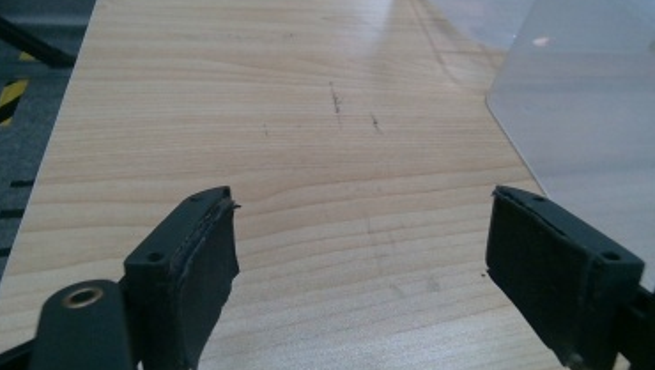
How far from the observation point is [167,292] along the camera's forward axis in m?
0.066

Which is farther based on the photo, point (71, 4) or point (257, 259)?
point (71, 4)

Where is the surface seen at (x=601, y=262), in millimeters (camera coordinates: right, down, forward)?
(48, 14, 68)

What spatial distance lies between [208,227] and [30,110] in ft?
4.334

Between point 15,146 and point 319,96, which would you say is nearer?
point 319,96

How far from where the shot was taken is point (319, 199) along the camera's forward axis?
0.607ft

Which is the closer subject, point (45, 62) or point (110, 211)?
point (110, 211)

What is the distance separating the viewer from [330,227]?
17.6 centimetres

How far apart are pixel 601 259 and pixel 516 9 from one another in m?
0.345

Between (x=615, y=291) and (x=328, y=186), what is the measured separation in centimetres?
13.4

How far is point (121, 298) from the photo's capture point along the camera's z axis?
62 mm

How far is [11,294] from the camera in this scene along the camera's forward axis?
138mm

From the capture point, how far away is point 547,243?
8.0cm

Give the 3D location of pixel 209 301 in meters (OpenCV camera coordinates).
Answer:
(-0.025, 0.025, 0.082)

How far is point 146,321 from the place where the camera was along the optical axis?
0.067 meters

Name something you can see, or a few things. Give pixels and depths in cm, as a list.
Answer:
- box wall [601, 110]: 17.6 cm

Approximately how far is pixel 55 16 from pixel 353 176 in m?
1.586

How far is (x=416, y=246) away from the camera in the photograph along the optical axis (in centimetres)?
17.5
